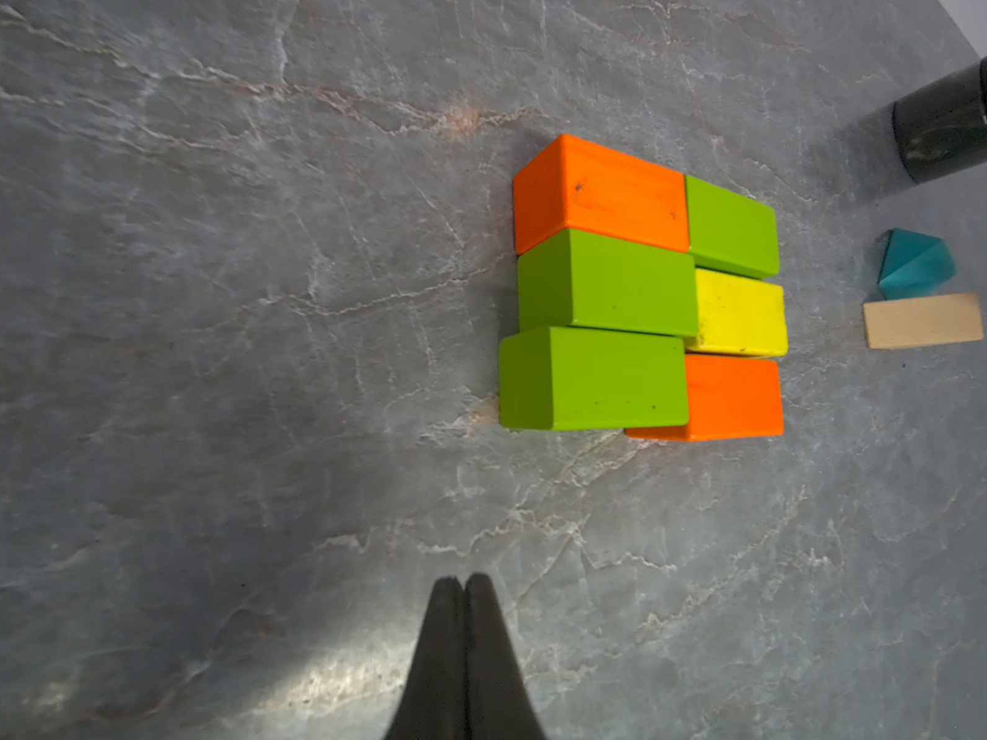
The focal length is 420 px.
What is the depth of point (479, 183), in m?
0.154
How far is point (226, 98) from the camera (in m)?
0.120
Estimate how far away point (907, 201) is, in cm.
32.9
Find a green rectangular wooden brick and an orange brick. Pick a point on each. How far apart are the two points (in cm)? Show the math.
Green rectangular wooden brick: at (731, 222), depth ≈ 16.9 cm
Orange brick: at (587, 189), depth ≈ 13.6 cm
Offset across the image ≈ 6.9 cm
Depth offset = 16.9 - 13.6 = 3.3 cm
Straight-line distance = √(offset across the image² + depth offset²) = √(6.9² + 3.3²) = 7.6 cm
